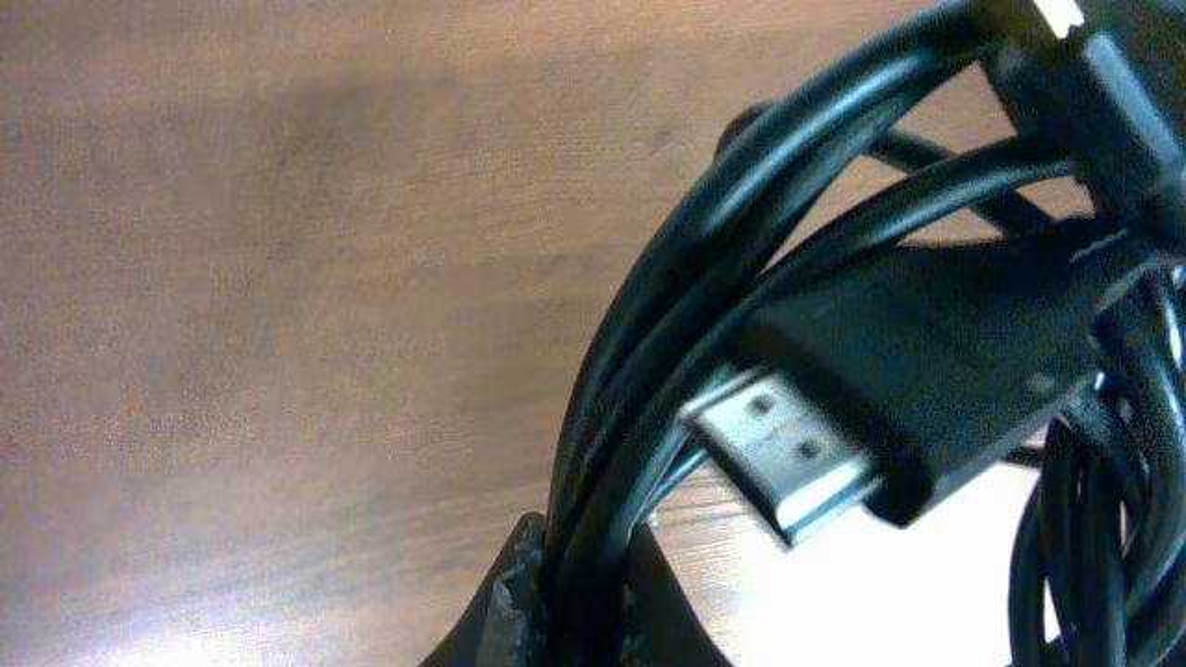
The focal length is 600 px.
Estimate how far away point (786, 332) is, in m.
0.069
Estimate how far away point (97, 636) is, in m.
0.318
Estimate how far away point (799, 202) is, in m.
0.074
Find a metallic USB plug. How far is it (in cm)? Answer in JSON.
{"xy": [805, 454], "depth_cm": 6.2}
